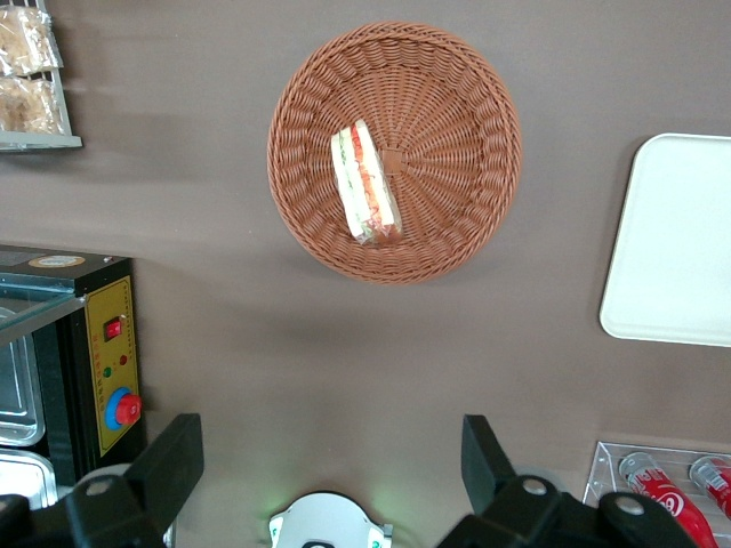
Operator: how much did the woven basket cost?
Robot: i can't tell what the basket cost from a photo.
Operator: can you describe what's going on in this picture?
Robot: a wrapped sandwich lies in a round woven basket near the top, with an empty white tray off to the right. on the left there's a black machine with a yellow panel and a rack of wrapped food, and red cans sit in a clear container at the lower right. two dark gripper fingers reach in from the bottom.
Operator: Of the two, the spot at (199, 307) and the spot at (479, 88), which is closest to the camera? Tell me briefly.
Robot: I'd say the spot at (479, 88).
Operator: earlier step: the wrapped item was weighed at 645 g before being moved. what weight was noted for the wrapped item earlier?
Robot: 645 g
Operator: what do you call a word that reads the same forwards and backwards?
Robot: a palindrome
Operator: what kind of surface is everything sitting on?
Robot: a plain greyish-brown surface
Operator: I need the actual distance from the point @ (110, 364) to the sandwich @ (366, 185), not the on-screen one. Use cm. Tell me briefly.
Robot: Straight line: 42 centimeters.
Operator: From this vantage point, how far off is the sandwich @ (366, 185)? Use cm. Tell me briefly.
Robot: It's about 47 centimeters away.
